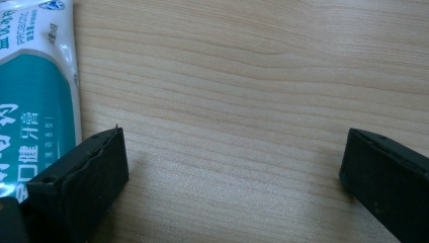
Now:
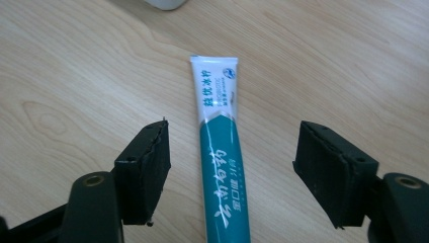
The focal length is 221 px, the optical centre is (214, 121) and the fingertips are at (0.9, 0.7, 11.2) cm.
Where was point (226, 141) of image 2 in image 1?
[23, 88]
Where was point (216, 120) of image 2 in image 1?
[10, 64]
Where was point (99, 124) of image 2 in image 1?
out of view
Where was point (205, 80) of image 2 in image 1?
[4, 20]
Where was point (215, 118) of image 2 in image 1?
[10, 61]
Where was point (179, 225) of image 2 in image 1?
out of view
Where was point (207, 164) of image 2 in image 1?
out of view
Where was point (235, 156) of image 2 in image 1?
[40, 107]
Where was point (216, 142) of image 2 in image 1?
[1, 94]
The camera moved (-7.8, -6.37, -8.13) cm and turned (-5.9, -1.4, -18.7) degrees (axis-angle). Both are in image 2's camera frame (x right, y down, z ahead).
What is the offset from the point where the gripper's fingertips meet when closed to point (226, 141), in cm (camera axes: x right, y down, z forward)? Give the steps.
In image 1: (23, 88)
Lens distortion: small
With the camera's turn undone = (23, 88) rotated by (5.9, 1.4, 18.7) degrees = (50, 5)
Disparity in x = 50 - 226 = -176 px
Pixels from centre = 50 - 214 = -164 px
Depth = (focal length * move right - pixels from centre * move ahead) / disparity = (221 * (-7.8) - (-164) * (-8.13)) / (-176) = (-1723.8 - 1333.32) / (-176) = -3057.12 / (-176) = 17.4 cm
Right of the camera = (x - centre x) * depth / focal length = (226 - 214) * 17.4 / 221 = 0.9 cm
Down from the camera = (y - centre y) * depth / focal length = (141 - 121) * 17.4 / 221 = 1.6 cm
Offset = (right, down, depth) - fingertips = (0.9, 1.6, 17.4) - (0.9, 0.7, 11.2) = (0.0, 0.9, 6.2) cm
Would closing now pinch that exact spot? no
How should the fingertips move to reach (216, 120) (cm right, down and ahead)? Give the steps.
In image 1: (10, 64)
Lens distortion: small
With the camera's turn undone = (10, 64) rotated by (5.9, 1.4, 18.7) degrees = (44, -23)
Disparity in x = 44 - 216 = -172 px
Pixels from centre = 44 - 214 = -170 px
Depth = (focal length * move right - pixels from centre * move ahead) / disparity = (221 * (-7.8) - (-170) * (-8.13)) / (-172) = (-1723.8 - 1382.1) / (-172) = -3105.9 / (-172) = 18.1 cm
Right of the camera = (x - centre x) * depth / focal length = (216 - 214) * 18.1 / 221 = 0.2 cm
Down from the camera = (y - centre y) * depth / focal length = (120 - 121) * 18.1 / 221 = -0.1 cm
Offset = (right, down, depth) - fingertips = (0.2, -0.1, 18.1) - (0.9, 0.7, 11.2) = (-0.7, -0.8, 6.9) cm
Would closing now pinch that exact spot? no
